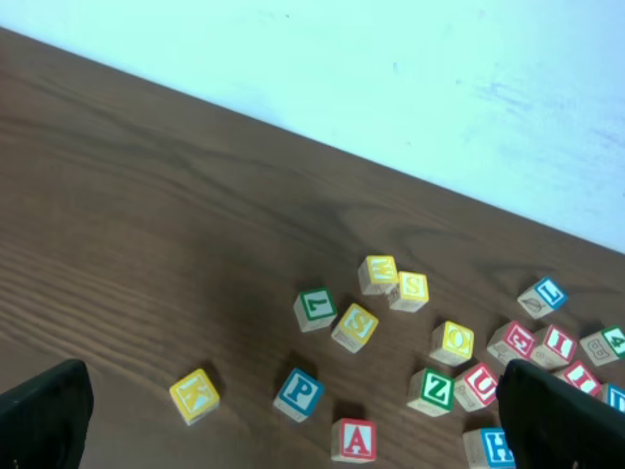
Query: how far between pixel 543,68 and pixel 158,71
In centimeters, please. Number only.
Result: 44.1
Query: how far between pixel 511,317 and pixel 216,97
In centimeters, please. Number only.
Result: 44.3
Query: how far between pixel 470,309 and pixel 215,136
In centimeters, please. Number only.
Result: 36.1
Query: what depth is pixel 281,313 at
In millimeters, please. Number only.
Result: 419
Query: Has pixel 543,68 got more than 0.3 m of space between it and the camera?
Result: yes
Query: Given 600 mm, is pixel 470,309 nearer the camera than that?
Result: yes
